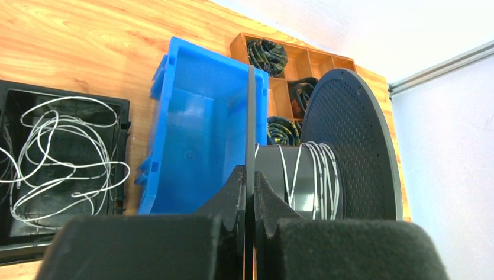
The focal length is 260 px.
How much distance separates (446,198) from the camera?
2.338 feet

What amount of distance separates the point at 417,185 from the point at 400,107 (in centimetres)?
26.9

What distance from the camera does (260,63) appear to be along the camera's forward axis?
1.584ft

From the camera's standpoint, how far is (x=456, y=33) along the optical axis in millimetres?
638

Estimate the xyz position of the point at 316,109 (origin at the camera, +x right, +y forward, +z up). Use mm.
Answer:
(59, 216, 25)

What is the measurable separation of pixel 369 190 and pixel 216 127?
0.348 metres

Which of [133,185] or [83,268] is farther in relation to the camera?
[133,185]

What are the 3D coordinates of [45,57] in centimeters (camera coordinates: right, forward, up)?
(-27.3, 34.9, 11.2)

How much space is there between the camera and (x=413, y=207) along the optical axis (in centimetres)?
78.4

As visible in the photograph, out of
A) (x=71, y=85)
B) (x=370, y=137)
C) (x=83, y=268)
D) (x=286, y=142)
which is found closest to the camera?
(x=83, y=268)

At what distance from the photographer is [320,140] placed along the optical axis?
203mm

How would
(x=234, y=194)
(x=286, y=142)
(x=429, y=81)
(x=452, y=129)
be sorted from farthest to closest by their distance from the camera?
(x=429, y=81) > (x=452, y=129) > (x=286, y=142) > (x=234, y=194)

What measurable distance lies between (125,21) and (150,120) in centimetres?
17.0

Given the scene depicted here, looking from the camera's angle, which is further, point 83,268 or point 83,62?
point 83,62

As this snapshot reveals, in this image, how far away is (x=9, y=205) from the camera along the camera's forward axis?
0.899 feet

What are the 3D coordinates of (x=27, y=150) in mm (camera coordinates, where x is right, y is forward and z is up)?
(-258, 301, -13)

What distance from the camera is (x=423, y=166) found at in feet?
2.551

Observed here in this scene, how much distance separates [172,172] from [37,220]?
0.547ft

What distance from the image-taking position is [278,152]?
0.185 metres

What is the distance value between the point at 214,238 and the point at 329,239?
1.5 cm

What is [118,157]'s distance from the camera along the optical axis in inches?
11.51

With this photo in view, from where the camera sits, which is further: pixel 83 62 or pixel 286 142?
pixel 286 142

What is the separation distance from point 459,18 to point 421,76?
0.780 feet
